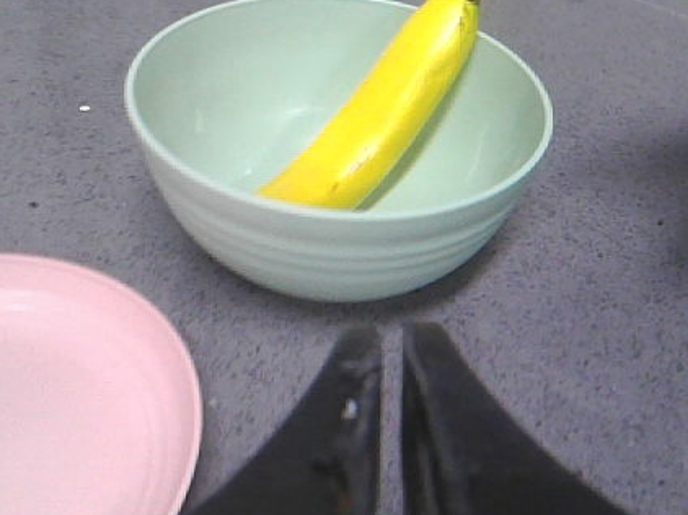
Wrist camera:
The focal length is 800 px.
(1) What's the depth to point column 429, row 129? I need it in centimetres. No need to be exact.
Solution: 44 centimetres
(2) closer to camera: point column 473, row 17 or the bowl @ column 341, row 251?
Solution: The bowl @ column 341, row 251
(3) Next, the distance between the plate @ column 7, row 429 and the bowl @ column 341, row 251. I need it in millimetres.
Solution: 148 millimetres
